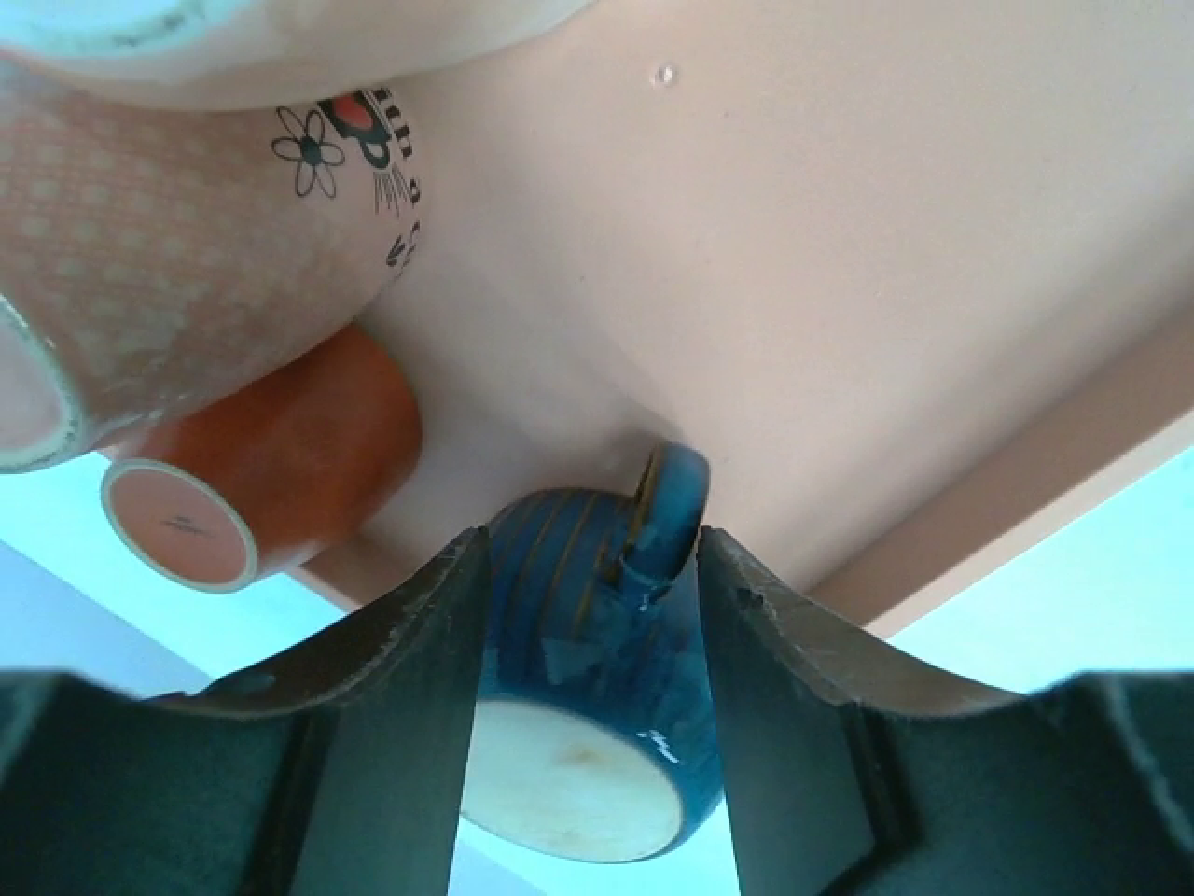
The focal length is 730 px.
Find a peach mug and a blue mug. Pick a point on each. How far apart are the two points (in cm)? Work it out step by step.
Peach mug: at (226, 495), depth: about 15.1 cm
Blue mug: at (594, 766), depth: about 14.9 cm
Offset across the image: about 9.5 cm
Depth offset = 15.1 - 14.9 = 0.2 cm
Distance = sqrt(offset across the image^2 + depth offset^2) = sqrt(9.5^2 + 0.2^2) = 9.5 cm
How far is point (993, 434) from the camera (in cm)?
15.9
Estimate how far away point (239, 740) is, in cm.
4.7
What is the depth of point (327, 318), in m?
0.14
